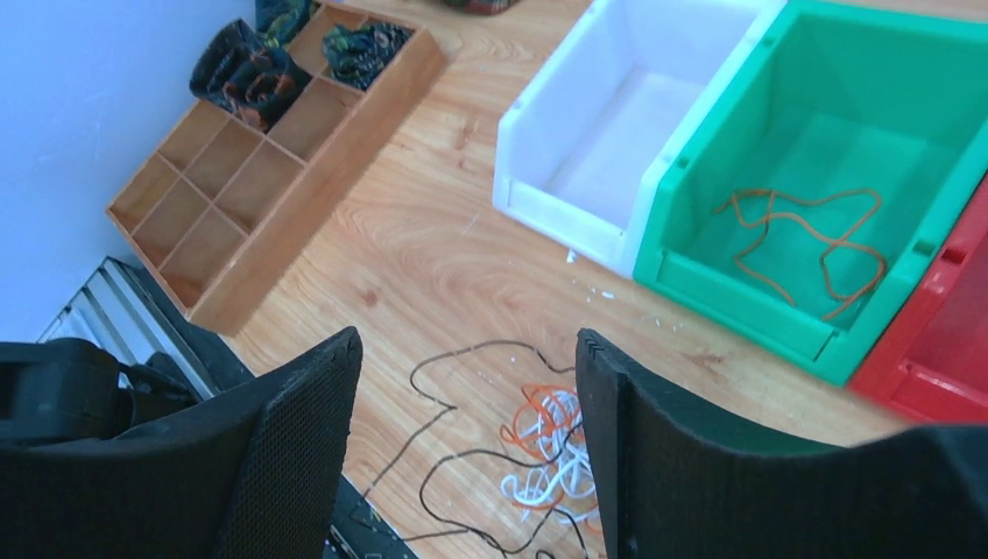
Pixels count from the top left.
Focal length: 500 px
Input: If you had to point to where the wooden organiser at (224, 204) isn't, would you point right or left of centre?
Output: Right.
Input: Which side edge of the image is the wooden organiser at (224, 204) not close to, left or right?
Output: Right.
